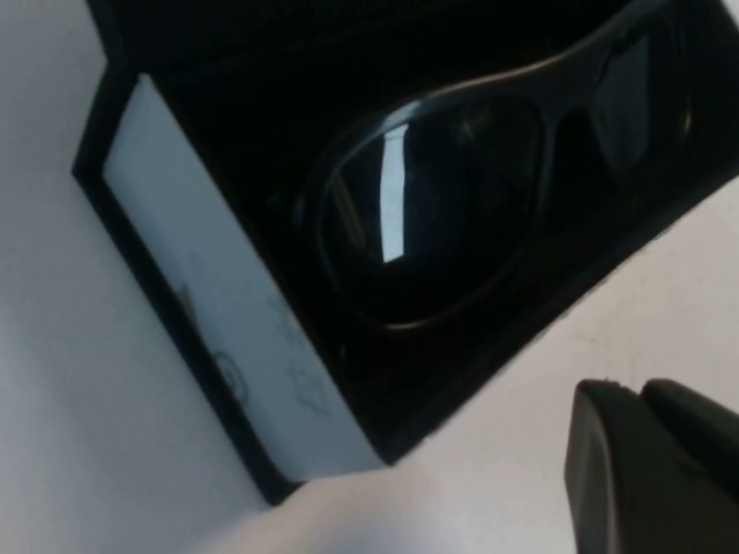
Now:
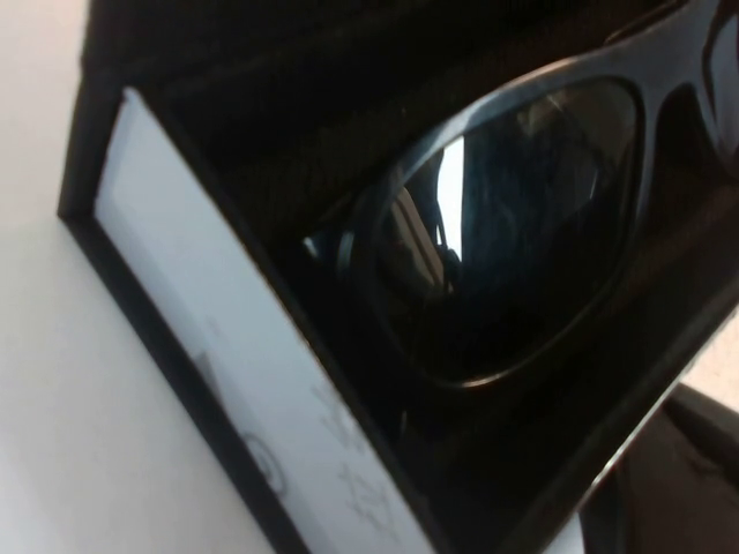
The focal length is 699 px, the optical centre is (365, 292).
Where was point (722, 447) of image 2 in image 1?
on the gripper
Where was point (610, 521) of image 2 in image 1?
on the gripper
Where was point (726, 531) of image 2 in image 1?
on the gripper
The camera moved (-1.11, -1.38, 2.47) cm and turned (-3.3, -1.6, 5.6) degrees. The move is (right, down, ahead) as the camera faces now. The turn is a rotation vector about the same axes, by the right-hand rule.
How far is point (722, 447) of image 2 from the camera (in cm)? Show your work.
Same point in image 1: it moves with the camera, so can't triangulate
Depth ≈ 8.7 cm
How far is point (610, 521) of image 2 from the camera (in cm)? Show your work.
Same point in image 1: it moves with the camera, so can't triangulate
Depth ≈ 6.8 cm
